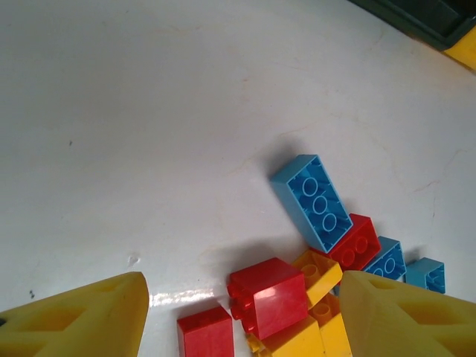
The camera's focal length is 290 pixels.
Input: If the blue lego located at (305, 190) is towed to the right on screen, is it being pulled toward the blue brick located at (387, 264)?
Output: yes
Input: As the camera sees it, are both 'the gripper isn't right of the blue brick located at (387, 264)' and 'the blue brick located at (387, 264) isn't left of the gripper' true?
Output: yes
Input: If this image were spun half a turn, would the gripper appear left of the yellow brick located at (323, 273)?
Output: no
